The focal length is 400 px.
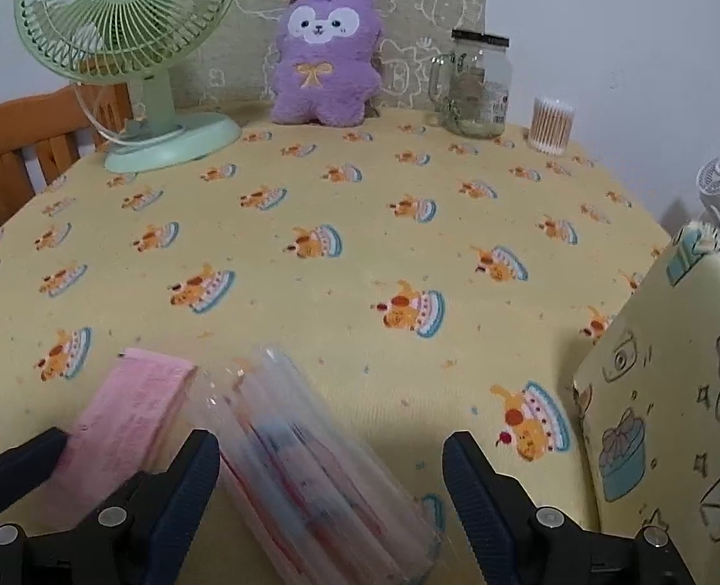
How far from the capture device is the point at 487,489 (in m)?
0.08

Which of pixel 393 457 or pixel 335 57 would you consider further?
pixel 335 57

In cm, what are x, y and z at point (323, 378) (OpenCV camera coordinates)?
(-1.6, 3.7, 16.8)

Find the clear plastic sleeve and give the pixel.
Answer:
(314, 486)

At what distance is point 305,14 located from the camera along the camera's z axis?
412mm

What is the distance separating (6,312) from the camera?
19.2 cm

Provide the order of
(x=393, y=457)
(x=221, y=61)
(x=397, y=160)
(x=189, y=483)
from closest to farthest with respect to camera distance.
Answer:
(x=189, y=483), (x=393, y=457), (x=397, y=160), (x=221, y=61)

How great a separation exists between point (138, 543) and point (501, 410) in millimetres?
146

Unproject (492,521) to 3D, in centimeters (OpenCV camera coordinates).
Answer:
(3.1, 5.0, 7.4)

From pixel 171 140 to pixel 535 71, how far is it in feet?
1.71

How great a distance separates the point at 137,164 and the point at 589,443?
0.46m

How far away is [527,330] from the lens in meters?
0.20

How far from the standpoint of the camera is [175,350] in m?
0.18

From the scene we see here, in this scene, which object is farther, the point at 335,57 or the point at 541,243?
the point at 335,57

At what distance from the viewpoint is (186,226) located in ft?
0.88

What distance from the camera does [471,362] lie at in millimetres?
178

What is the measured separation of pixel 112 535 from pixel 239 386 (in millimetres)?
107

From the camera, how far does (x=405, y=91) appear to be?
542mm
